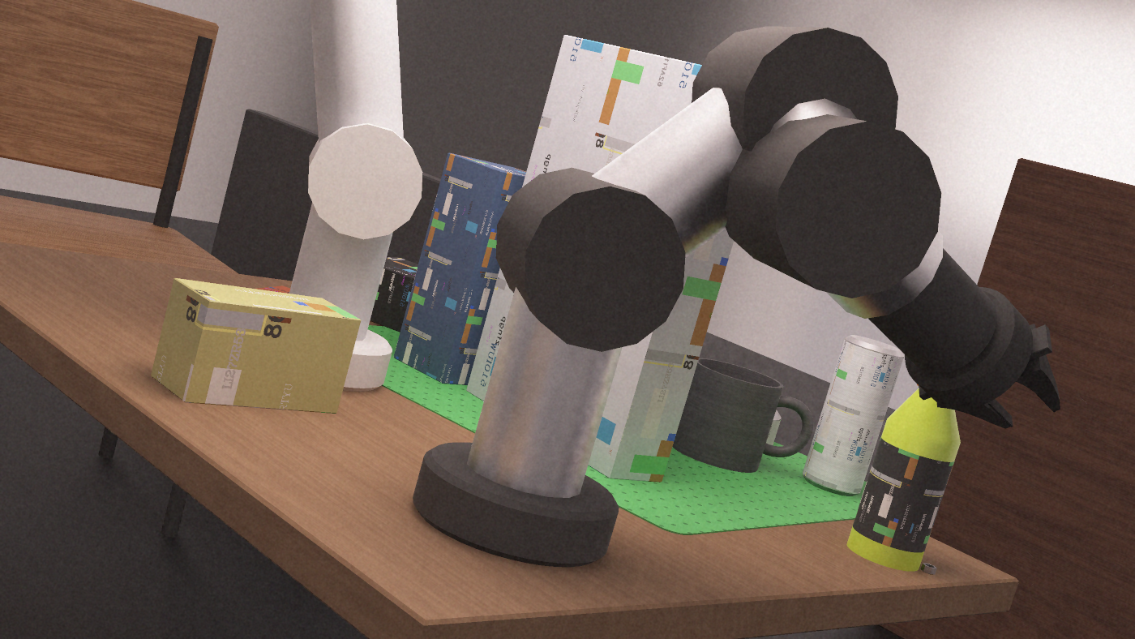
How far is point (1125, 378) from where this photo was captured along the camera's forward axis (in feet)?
8.91

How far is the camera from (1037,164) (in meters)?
2.88

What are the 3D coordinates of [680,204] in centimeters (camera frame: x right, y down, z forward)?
(6.6, -6.7, 82.8)

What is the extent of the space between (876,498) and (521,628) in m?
0.40

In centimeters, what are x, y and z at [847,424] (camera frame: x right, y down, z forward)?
(24.1, 9.0, 122.6)

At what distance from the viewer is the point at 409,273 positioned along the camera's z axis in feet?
4.67

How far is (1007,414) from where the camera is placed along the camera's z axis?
0.95 m

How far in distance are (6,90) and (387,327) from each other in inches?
53.90

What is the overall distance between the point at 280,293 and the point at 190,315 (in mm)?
88

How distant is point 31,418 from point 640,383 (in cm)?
209.9

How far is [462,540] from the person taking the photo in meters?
0.83

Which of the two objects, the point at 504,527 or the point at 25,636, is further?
the point at 25,636

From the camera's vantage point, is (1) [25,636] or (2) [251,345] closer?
(2) [251,345]

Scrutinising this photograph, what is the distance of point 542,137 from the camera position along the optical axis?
46.81 inches

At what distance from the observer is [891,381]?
122.6cm

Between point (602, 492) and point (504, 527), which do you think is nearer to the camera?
point (504, 527)

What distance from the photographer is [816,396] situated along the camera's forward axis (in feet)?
19.44
